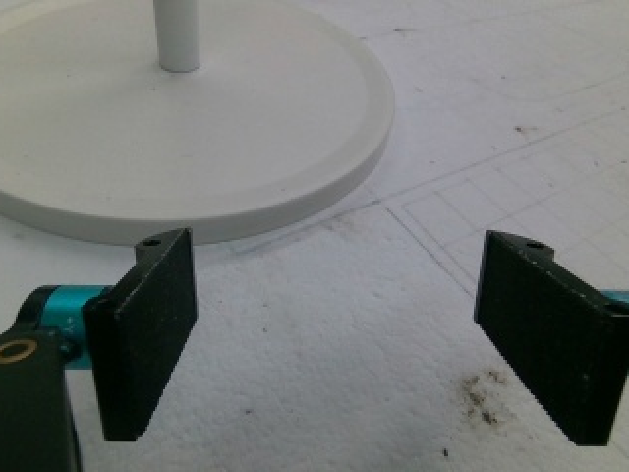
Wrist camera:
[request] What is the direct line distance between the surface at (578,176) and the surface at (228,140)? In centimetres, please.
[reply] That's roughly 17.2 centimetres.
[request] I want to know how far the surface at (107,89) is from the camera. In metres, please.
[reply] Its depth is about 0.193 metres.
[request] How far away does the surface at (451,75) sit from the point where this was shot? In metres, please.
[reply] Somewhere near 0.281 metres.
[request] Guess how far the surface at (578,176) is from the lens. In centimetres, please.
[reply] It's roughly 21.8 centimetres from the lens.
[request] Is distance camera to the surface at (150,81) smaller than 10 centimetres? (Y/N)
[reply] N
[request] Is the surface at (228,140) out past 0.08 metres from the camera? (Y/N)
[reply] Y
